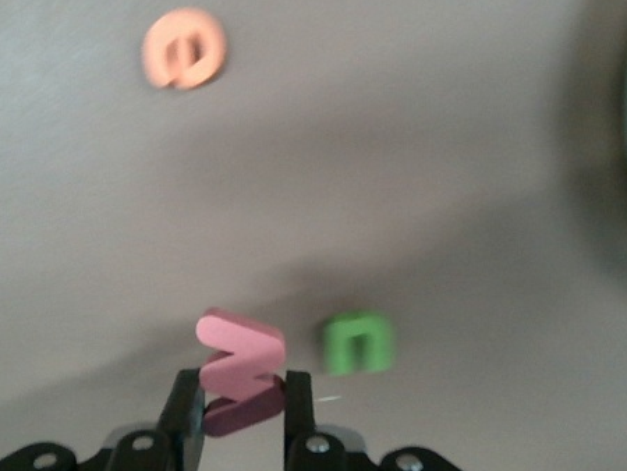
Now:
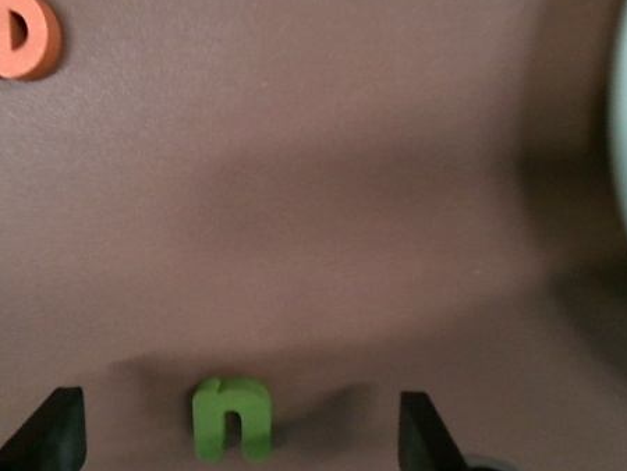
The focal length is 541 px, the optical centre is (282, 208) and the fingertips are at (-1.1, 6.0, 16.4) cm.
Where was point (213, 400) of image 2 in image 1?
[346, 327]
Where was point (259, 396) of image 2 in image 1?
[380, 321]
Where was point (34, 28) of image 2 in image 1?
[210, 47]
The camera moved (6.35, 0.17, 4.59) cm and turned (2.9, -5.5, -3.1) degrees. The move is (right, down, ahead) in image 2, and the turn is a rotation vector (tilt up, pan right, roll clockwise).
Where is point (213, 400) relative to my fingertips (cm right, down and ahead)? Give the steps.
In image 1: (346, 327)
Lens distortion: small
Without the rotation = (346, 327) rotated by (-2.9, 5.5, 3.1) degrees = (393, 363)
Parallax in x = 393 - 213 = 180 px
Pixels from centre = 393 - 282 = 111 px
Depth = (focal length * move right - pixels from centre * move ahead) / parallax = (541 * 6.35 - 111 * 4.59) / 180 = (3435.35 - 509.49) / 180 = 2925.86 / 180 = 16.3 cm
Right of the camera = (x - centre x) * depth / focal length = (213 - 282) * 16.3 / 541 = -2.1 cm
Down from the camera = (y - centre y) * depth / focal length = (400 - 208) * 16.3 / 541 = 5.8 cm
Offset = (right, down, depth) - fingertips = (-2.1, 5.8, 16.3) - (-1.1, 6.0, 16.4) = (-1.0, -0.2, -0.1) cm
Would the fingertips close on that exact spot? yes
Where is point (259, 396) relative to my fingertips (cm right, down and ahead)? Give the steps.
In image 1: (380, 321)
Lens distortion: small
Without the rotation = (380, 321) rotated by (-2.9, 5.5, 3.1) degrees = (429, 360)
Parallax in x = 429 - 259 = 170 px
Pixels from centre = 429 - 282 = 147 px
Depth = (focal length * move right - pixels from centre * move ahead) / parallax = (541 * 6.35 - 147 * 4.59) / 170 = (3435.35 - 674.73) / 170 = 2760.62 / 170 = 16.2 cm
Right of the camera = (x - centre x) * depth / focal length = (259 - 282) * 16.2 / 541 = -0.7 cm
Down from the camera = (y - centre y) * depth / focal length = (396 - 208) * 16.2 / 541 = 5.6 cm
Offset = (right, down, depth) - fingertips = (-0.7, 5.6, 16.2) - (-1.1, 6.0, 16.4) = (0.4, -0.4, -0.2) cm
Would the fingertips close on that exact spot? yes
